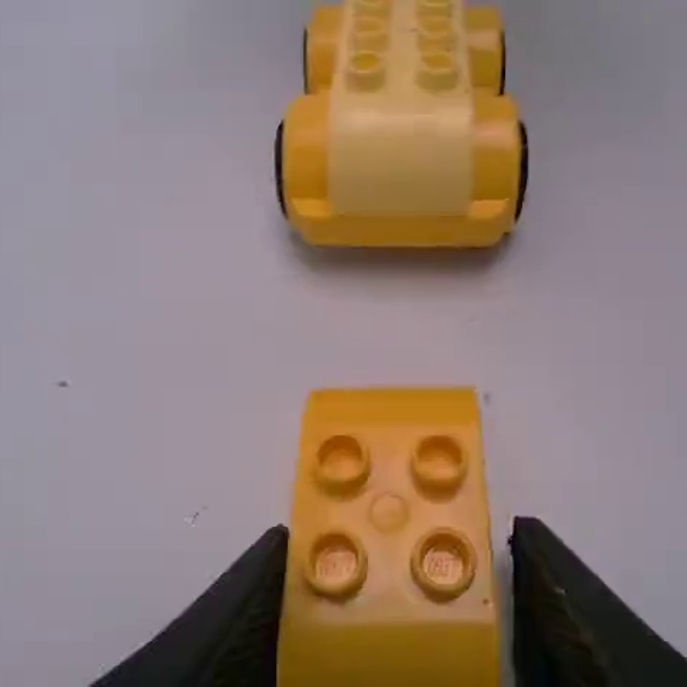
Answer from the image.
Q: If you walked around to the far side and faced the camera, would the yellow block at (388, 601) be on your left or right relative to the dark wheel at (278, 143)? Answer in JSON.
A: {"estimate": "left"}
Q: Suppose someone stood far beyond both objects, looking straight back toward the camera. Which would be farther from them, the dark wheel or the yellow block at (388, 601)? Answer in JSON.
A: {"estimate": "the yellow block"}
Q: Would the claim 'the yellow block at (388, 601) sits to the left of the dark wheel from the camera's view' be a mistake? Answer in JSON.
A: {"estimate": "yes"}
